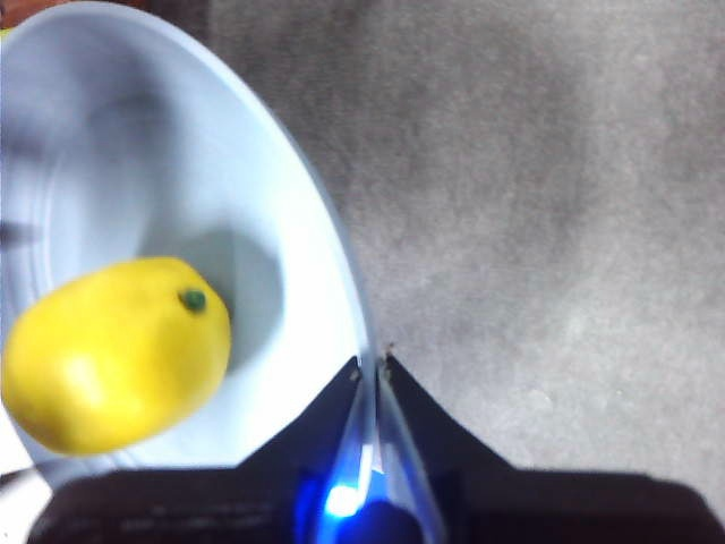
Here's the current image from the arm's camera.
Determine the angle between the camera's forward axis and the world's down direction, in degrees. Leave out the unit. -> 30
